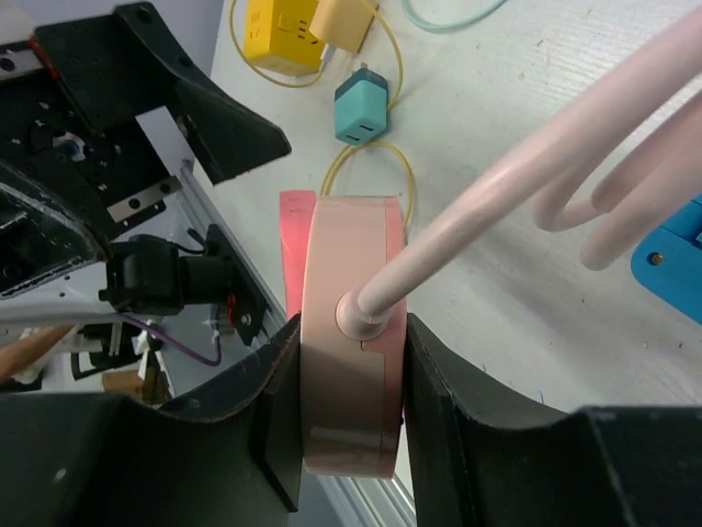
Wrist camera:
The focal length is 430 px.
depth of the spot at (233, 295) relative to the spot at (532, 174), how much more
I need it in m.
About 0.496 m

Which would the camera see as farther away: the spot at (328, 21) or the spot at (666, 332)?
The spot at (328, 21)

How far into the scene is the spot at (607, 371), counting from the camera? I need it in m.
About 0.214 m

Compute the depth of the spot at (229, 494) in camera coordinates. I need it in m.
About 0.063 m

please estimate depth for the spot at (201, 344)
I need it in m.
About 0.702 m

